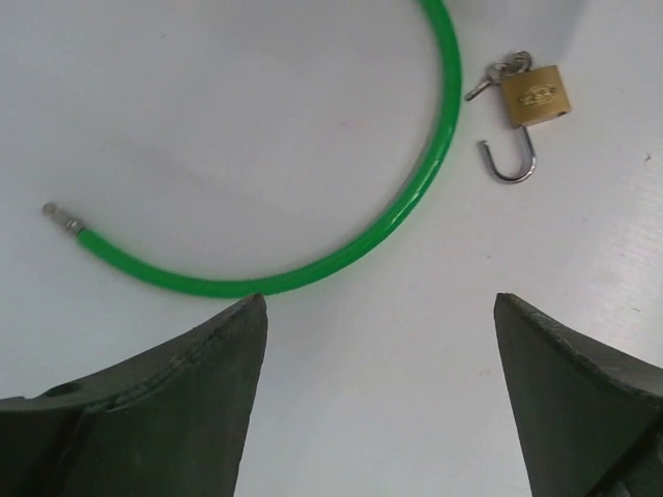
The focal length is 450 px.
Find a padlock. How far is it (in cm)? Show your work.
Pixel: (534, 90)
Endpoints: (505, 105), (564, 87)
Apparent size = √((564 - 505)² + (105 - 87)²) = 62 px
True size ≈ 3.7 cm
Distance = focal length × true size / apparent size = 450 × 3.7 / 62 = 26.9 cm
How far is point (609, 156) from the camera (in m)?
0.28
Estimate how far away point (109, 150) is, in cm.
31.0
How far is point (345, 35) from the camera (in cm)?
30.3
